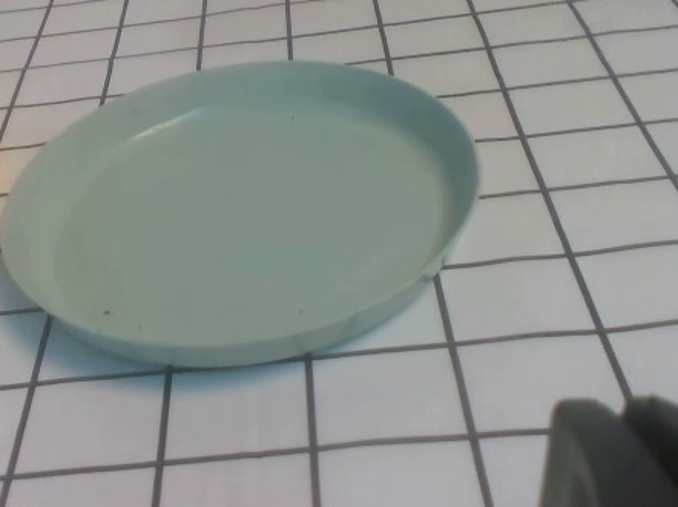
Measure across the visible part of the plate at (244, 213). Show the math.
Actual span ≈ 19.1 cm
Opposite edges: (3, 257), (477, 173)
Apparent span = √((477 - 3)² + (257 - 173)²) = 481 px
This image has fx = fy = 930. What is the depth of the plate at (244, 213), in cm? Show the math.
Depth = focal length · actual span / apparent span = 930 · 19.1 / 481 = 36.9 cm
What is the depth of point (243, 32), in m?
0.53
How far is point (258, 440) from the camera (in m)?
0.31
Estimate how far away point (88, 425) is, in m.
0.32
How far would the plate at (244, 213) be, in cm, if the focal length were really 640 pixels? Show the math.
Depth = focal length · actual span / apparent span = 640 · 19.1 / 481 = 25.4 cm
